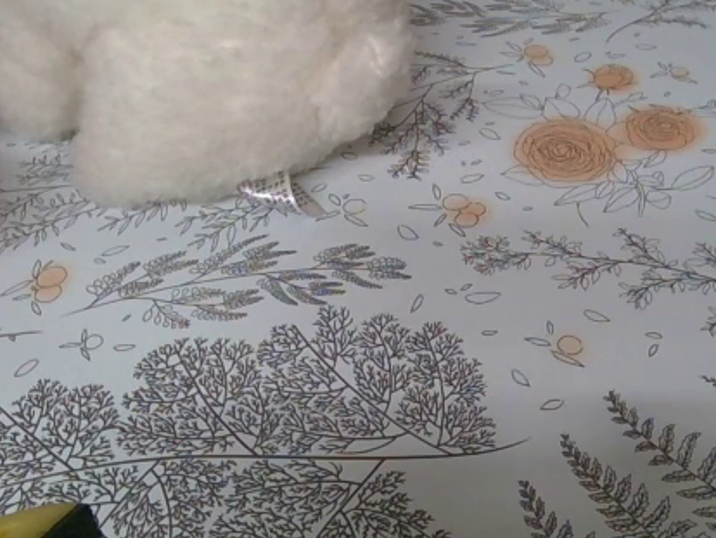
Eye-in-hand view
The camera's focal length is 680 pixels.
Point 30,447 is how far from the camera? 0.199 meters
depth from camera for point 670,237 0.222 meters
Please determine how far apart point 274,229 and point 381,320 are. 0.058 meters
Tell me the distance from the camera to point 274,229. 0.247 meters
Depth estimate for point 298,374, please. 0.204 meters
What's the depth to point 381,320? 0.214 meters
Point 670,237 to point 51,54, how far? 0.226 meters
Compute the depth of point 51,54 in camera coordinates. 0.249 meters
